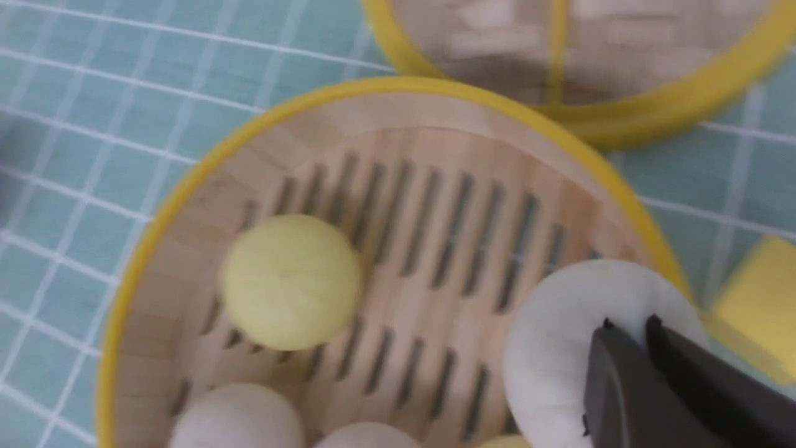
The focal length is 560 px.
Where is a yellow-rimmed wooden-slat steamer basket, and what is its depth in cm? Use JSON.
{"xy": [471, 198], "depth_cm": 23.5}
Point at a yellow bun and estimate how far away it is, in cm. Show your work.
Pixel: (291, 272)
Edges: (232, 319), (351, 246)
Size in the image = √((351 − 232)² + (319 − 246)²) = 140 px
Real size ≈ 5.4 cm
Distance from the camera = focal length × real size / size in the image = 560 × 5.4 / 140 = 21.6 cm
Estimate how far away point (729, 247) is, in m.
0.224
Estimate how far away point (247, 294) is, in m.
0.216
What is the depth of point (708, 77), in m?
0.225
